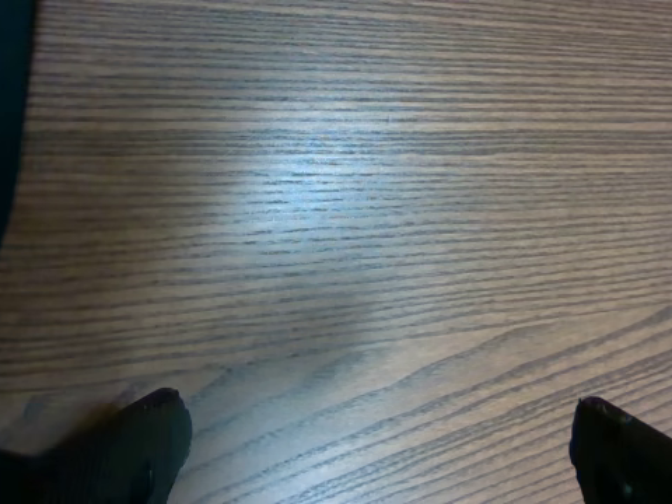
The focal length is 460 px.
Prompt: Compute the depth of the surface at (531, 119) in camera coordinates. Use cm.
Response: 19.9 centimetres

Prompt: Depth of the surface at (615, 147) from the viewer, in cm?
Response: 21.1 centimetres

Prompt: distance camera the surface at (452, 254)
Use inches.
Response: 7.8 inches

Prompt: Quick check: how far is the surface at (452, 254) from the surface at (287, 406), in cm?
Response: 9.6 centimetres

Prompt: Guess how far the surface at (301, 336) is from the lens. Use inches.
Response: 7.4 inches

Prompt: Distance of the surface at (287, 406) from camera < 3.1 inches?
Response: no

